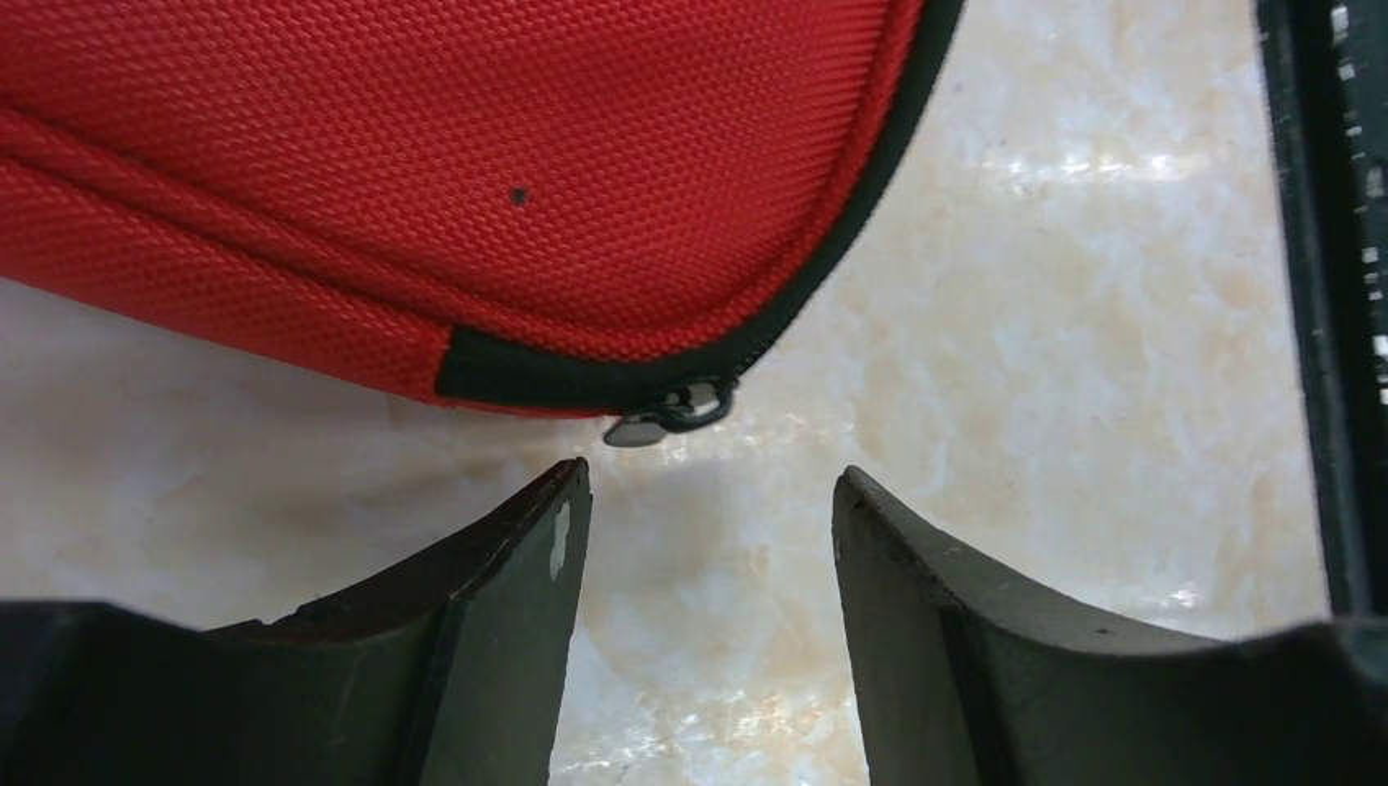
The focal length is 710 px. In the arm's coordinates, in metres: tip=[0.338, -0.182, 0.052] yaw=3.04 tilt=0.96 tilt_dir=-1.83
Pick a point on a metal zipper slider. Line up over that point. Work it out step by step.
Metal zipper slider: at (691, 408)
Going straight down, the gripper lands at: (672, 476)
Gap right in the image ≈ -0.013 m (measured parallel to the ground, though from here the point appears right of the landing spot)
Gap up in the image ≈ 0.014 m
Image right, in the arm's axes = (cos(yaw), sin(yaw)) = (cos(3.04), sin(3.04)) = (-0.995, 0.101)
Image up, in the arm's axes = (-sin(yaw), cos(yaw)) = (-0.101, -0.995)
Move = gap right · image right + gap up · image up = -0.013 · (-0.995, 0.101) + 0.014 · (-0.101, -0.995) = (0.012, -0.015) m
Target = tip + move = (0.338, -0.182) + (0.012, -0.015) = (0.350, -0.197) m
Distance to move = √(0.012² + (-0.015)²) = 0.019 m
Lined up before the move (within 0.02 m)? 0.019 < 0.02, so yes
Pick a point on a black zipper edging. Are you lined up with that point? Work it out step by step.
Black zipper edging: at (498, 372)
Going straight down, the gripper lands at: (672, 476)
Gap right in the image ≈ -0.039 m
Gap up in the image ≈ 0.018 m
Image right, in the arm's axes = (cos(yaw), sin(yaw)) = (cos(3.04), sin(3.04)) = (-0.995, 0.101)
Image up, in the arm's axes = (-sin(yaw), cos(yaw)) = (-0.101, -0.995)
Move = gap right · image right + gap up · image up = -0.039 · (-0.995, 0.101) + 0.018 · (-0.101, -0.995) = (0.037, -0.022) m
Target = tip + move = (0.338, -0.182) + (0.037, -0.022) = (0.375, -0.204) m
Distance to move = √(0.037² + (-0.022)²) = 0.043 m
Lined up (within 0.02 m)? 0.043 ≥ 0.02, so no
